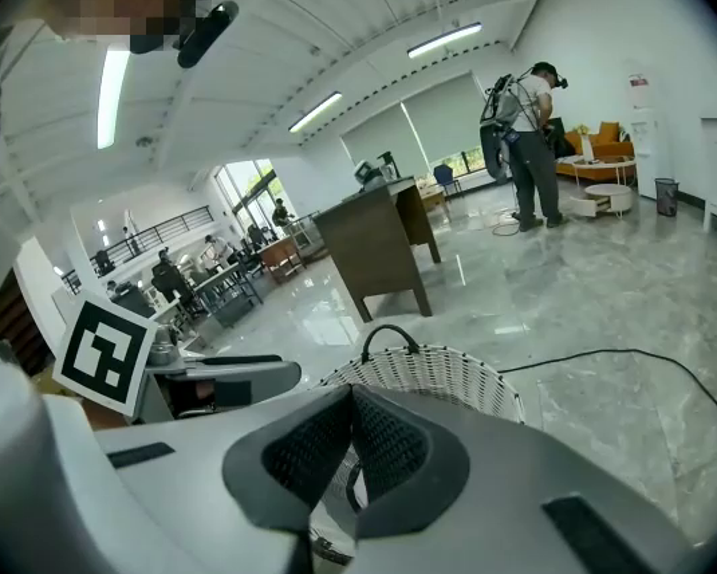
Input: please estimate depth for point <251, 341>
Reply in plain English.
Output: From the lens, point <251, 341> is about 197.9 cm away.
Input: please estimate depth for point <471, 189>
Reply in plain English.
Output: From the lens, point <471, 189> is about 403.6 cm away.
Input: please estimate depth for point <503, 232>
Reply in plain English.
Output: From the lens, point <503, 232> is about 165.8 cm away.
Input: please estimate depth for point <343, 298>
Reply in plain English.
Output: From the lens, point <343, 298> is about 194.4 cm away.
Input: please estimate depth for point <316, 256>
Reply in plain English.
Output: From the lens, point <316, 256> is about 428.9 cm away.
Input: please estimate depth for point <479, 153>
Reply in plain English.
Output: From the lens, point <479, 153> is about 365.5 cm away.
